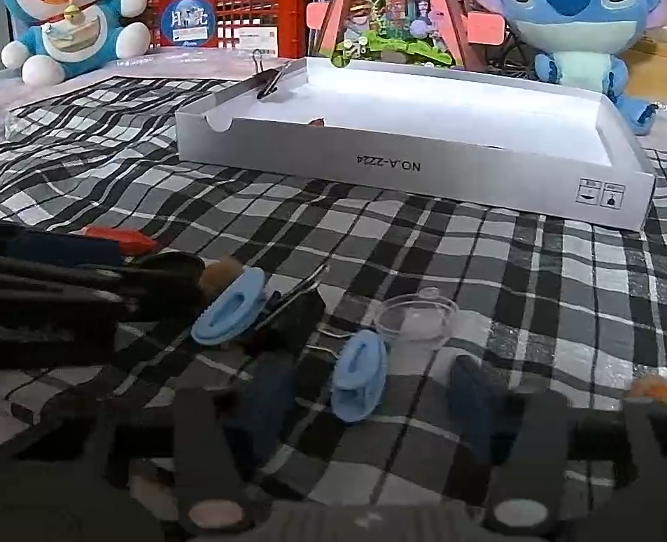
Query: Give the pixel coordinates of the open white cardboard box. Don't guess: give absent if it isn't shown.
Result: <412, 162>
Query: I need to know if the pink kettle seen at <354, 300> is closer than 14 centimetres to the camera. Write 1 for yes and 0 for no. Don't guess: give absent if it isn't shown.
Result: absent
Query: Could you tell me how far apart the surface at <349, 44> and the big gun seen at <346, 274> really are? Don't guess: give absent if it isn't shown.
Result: absent
